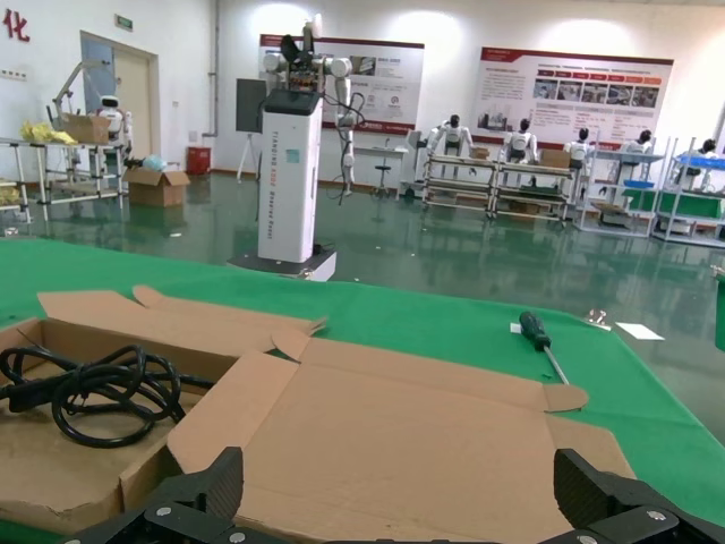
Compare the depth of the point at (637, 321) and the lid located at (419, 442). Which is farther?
the point at (637, 321)
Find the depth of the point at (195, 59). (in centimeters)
~670.0cm
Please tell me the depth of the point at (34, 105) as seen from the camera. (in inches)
~192.2in
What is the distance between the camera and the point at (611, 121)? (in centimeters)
~609.9cm
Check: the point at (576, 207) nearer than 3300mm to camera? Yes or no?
no
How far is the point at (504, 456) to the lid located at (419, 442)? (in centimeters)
~6.6cm
